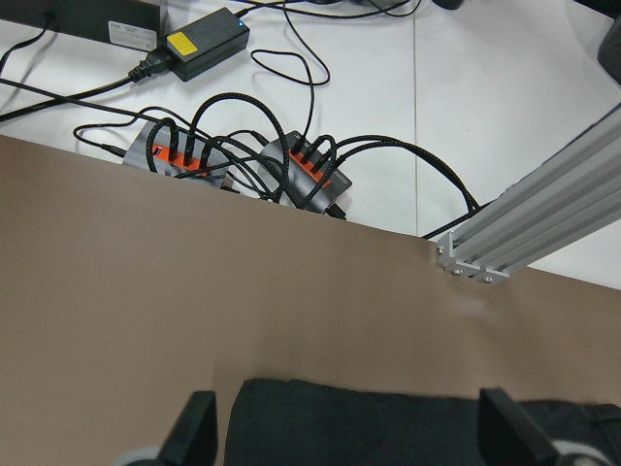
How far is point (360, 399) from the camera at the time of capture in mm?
359

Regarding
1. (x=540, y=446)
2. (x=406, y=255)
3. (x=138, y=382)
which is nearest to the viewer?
(x=540, y=446)

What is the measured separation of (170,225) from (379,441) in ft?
0.785

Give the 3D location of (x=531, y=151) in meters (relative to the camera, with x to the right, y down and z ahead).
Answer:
(0.344, -0.131, 0.704)

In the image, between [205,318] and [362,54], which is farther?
[362,54]

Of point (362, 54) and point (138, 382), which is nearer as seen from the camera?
point (138, 382)

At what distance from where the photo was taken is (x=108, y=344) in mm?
321

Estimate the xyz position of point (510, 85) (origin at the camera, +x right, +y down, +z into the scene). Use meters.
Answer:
(0.341, -0.255, 0.769)

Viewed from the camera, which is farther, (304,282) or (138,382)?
(304,282)

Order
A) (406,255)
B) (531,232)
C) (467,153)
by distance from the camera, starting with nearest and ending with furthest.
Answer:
(531,232)
(406,255)
(467,153)

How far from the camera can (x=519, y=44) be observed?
837 millimetres

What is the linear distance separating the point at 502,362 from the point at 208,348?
0.884ft

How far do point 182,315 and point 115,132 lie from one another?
9.75 inches

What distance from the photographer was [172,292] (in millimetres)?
350

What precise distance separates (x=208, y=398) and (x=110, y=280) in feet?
0.718

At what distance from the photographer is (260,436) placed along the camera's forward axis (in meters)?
0.322

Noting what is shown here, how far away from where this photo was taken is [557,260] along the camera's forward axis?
0.595 m

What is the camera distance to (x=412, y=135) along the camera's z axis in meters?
0.637

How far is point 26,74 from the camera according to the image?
1.591ft

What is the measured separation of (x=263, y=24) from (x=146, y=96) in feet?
0.725

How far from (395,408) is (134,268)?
0.236m

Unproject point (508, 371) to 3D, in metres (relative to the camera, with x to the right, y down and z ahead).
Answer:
(0.184, 0.126, 0.419)

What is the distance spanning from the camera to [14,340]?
30.4 centimetres
